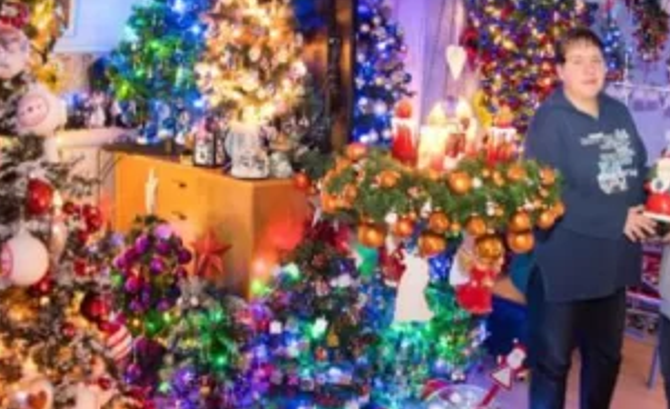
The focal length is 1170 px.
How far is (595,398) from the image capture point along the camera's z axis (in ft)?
16.1

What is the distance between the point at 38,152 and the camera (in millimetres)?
2910

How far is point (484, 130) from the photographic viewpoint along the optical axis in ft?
14.9

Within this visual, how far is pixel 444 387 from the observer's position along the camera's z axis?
4.62 m

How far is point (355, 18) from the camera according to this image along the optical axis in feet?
21.3

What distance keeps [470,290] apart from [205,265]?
1.17 meters

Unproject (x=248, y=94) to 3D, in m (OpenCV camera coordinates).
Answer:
(-0.38, -0.48, 5.17)

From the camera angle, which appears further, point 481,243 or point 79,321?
point 481,243

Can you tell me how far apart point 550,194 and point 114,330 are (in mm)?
1858

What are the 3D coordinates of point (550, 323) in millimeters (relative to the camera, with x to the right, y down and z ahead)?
(860, 476, 4664)

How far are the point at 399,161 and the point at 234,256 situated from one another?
3.29 ft

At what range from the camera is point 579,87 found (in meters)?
4.50

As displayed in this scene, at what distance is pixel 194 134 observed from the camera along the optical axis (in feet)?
18.0

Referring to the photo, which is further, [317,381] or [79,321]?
[317,381]

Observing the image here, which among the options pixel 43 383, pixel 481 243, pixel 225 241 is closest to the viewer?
pixel 43 383

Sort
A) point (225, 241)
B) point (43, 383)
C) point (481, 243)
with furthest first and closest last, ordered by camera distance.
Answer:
point (225, 241) → point (481, 243) → point (43, 383)

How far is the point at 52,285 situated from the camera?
2.95 metres

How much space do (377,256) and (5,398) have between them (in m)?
1.96

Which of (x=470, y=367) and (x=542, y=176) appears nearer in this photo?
(x=542, y=176)

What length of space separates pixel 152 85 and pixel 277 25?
3.59 ft

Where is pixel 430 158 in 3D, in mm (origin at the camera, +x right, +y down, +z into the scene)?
(350, -165, 4310)

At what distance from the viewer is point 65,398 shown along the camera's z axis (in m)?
2.91

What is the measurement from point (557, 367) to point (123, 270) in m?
1.77
